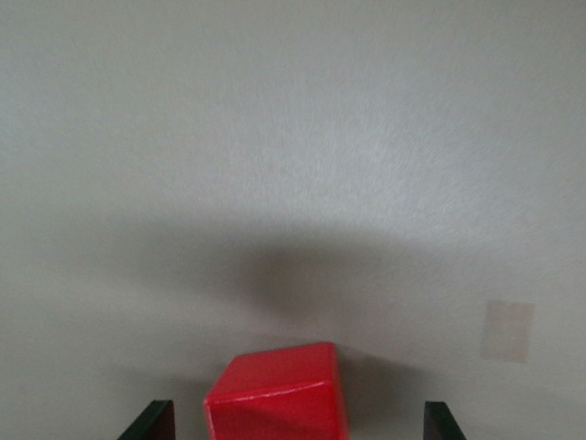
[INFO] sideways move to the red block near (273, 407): left: 0.010 m
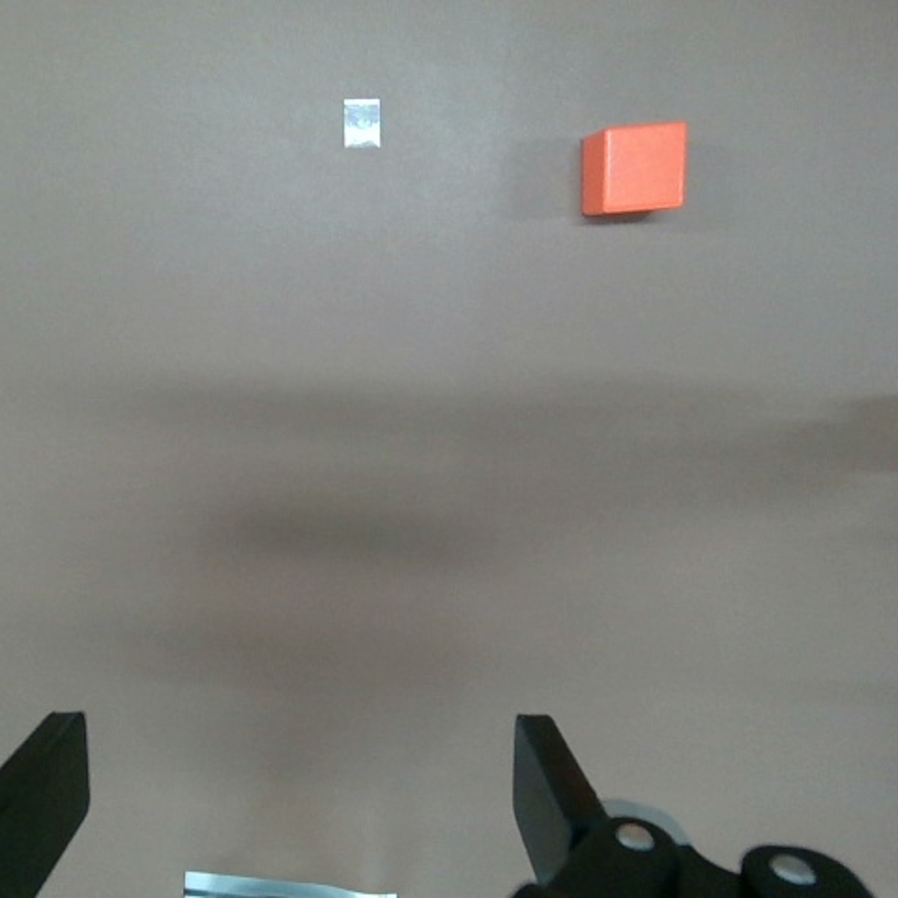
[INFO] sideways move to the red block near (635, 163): right: 0.186 m
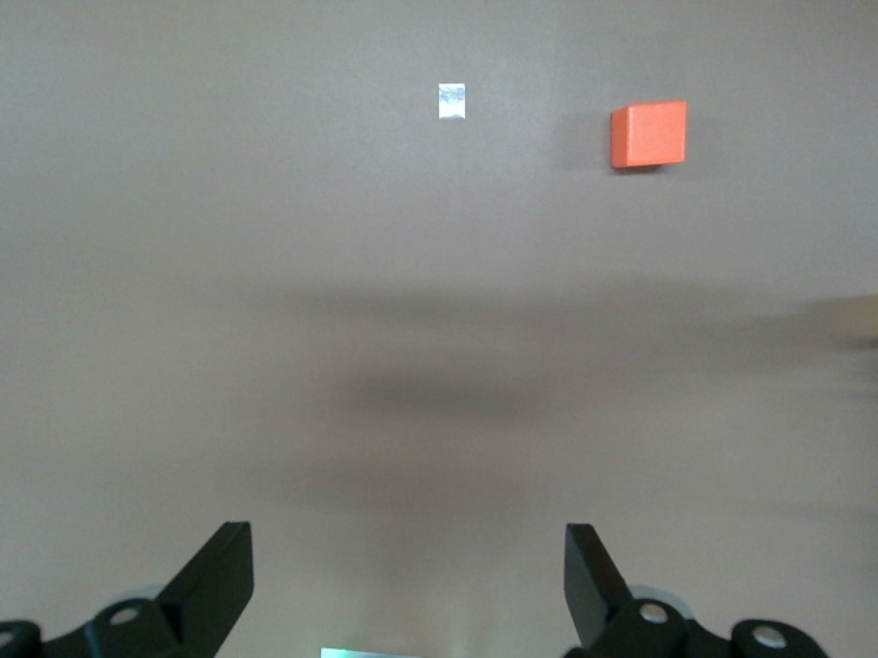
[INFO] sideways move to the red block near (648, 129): right: 0.183 m
